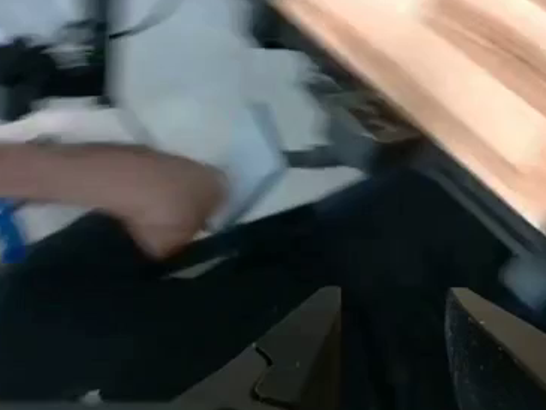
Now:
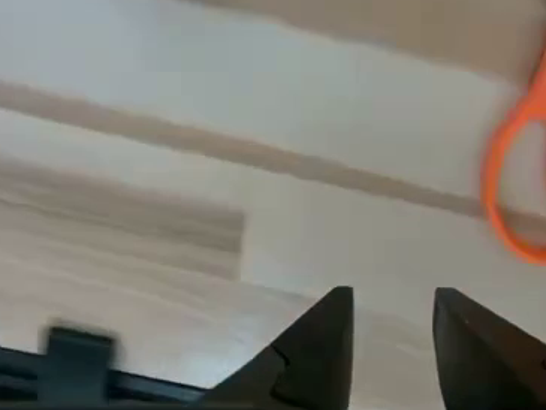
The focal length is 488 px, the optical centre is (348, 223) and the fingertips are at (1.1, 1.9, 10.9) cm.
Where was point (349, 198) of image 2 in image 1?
out of view
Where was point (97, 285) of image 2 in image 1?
out of view
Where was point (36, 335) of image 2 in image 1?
[543, 215]
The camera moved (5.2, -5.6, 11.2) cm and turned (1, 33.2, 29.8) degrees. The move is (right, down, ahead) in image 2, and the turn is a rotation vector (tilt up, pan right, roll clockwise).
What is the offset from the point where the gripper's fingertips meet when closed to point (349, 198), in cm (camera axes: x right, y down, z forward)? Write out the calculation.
Same point in image 1: out of view, so can't triangulate
Depth ≈ 15.8 cm
Right of the camera = (x - centre x) × depth / focal length = (349 - 348) × 15.8 / 488 = 0.0 cm
Down from the camera = (y - centre y) × depth / focal length = (198 - 223) × 15.8 / 488 = -0.8 cm
Offset = (right, down, depth) - fingertips = (0.0, -0.8, 15.8) - (1.1, 1.9, 10.9) = (-1.1, -2.7, 4.9) cm
Between the fingers? no
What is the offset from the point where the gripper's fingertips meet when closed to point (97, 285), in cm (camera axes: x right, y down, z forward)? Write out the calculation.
Same point in image 1: out of view, so can't triangulate
Depth ≈ 17.5 cm
Right of the camera = (x - centre x) × depth / focal length = (97 - 348) × 17.5 / 488 = -9.0 cm
Down from the camera = (y - centre y) × depth / focal length = (285 - 223) × 17.5 / 488 = 2.2 cm
Offset = (right, down, depth) - fingertips = (-9.0, 2.2, 17.5) - (1.1, 1.9, 10.9) = (-10.1, 0.3, 6.6) cm
Between the fingers? no
